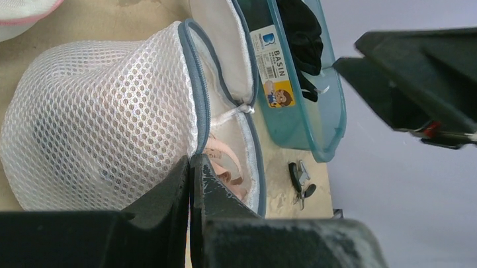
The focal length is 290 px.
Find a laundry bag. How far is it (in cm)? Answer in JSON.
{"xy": [122, 106], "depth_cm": 13.9}
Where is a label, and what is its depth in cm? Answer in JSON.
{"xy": [272, 69], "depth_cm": 43.2}
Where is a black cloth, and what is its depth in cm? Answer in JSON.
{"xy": [302, 26], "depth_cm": 52.4}
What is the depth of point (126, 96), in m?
0.140
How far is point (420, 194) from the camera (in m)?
0.621
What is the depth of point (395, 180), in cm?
64.9
